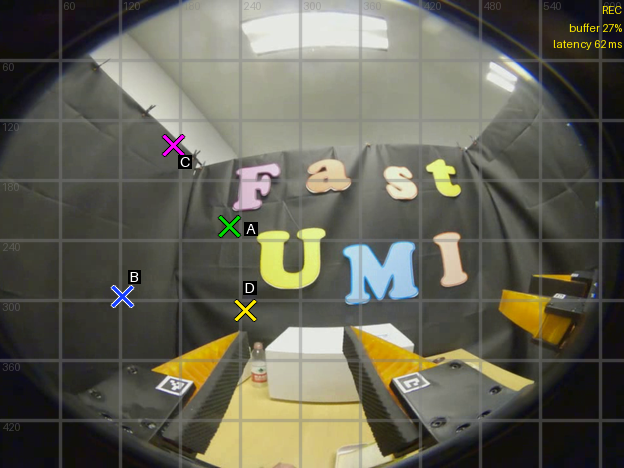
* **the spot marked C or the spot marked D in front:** The spot marked D.
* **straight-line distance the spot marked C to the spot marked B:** 47.6 in.
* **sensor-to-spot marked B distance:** 24.0 in.
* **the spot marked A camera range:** 46.3 in.
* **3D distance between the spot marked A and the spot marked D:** 22.1 in.
